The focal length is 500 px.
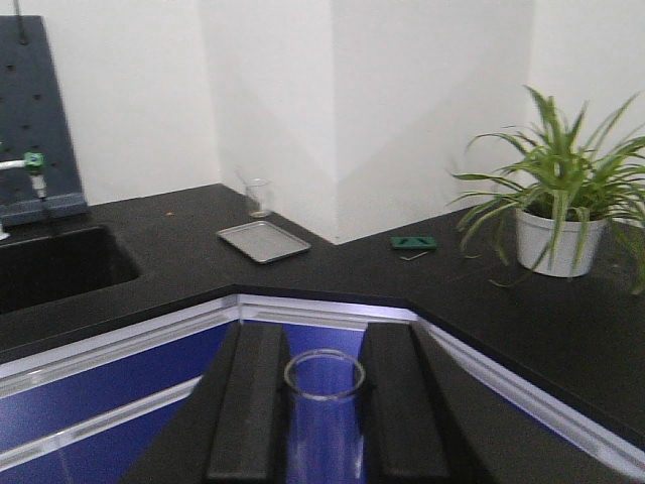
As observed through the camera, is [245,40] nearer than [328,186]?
No

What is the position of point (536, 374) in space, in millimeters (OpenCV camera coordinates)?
(320, 221, 752)

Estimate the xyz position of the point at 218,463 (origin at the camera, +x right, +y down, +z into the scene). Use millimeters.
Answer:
(-15, 35, 73)

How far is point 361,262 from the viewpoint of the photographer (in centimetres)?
112.9

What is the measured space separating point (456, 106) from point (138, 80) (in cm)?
94.9

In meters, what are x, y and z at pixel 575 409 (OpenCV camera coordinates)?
(0.358, 0.258, 0.710)

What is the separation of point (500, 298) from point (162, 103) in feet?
3.886

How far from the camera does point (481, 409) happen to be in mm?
82

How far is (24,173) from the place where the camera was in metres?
1.418

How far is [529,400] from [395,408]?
808mm

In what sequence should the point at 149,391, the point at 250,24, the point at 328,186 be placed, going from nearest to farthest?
the point at 149,391 < the point at 328,186 < the point at 250,24

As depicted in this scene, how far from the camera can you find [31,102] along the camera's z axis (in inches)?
53.92

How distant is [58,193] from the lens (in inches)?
57.95

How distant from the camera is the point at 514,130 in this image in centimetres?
148.4

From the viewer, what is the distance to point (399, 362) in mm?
102

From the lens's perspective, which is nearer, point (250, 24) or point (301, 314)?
point (301, 314)

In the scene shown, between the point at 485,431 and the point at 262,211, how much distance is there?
4.510 ft

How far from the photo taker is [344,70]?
3.587 feet

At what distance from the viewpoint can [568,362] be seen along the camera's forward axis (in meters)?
0.774

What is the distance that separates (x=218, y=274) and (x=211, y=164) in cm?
74.1

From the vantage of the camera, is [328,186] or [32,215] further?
[32,215]

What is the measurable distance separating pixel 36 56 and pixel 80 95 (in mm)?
148

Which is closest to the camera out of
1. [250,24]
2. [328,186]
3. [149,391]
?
[149,391]
